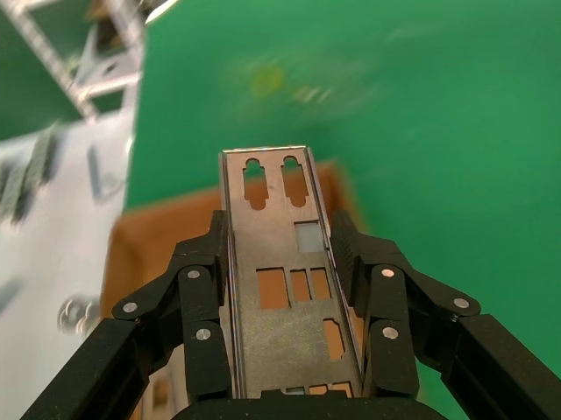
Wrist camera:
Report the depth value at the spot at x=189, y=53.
Approximately 45.4 centimeters.

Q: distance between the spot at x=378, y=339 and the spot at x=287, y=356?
Just about 5.0 centimeters.

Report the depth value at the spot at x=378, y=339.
9.5 centimeters from the camera.

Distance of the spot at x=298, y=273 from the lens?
It's 15.5 centimeters away.

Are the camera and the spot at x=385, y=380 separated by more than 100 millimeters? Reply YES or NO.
NO

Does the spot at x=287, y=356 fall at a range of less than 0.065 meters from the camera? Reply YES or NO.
NO

